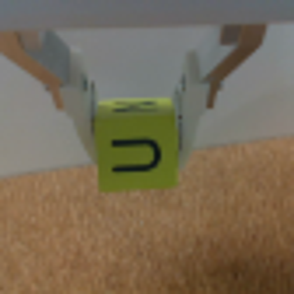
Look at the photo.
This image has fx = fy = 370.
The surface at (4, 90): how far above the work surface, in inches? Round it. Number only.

4

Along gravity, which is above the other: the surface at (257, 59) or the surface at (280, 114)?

surface at (257, 59)

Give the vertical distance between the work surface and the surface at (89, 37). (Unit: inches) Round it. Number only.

5

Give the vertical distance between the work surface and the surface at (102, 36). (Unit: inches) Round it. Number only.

5

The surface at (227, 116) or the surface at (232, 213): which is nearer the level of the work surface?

surface at (232, 213)

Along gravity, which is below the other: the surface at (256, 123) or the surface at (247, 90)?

surface at (256, 123)

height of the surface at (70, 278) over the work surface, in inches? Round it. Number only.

0

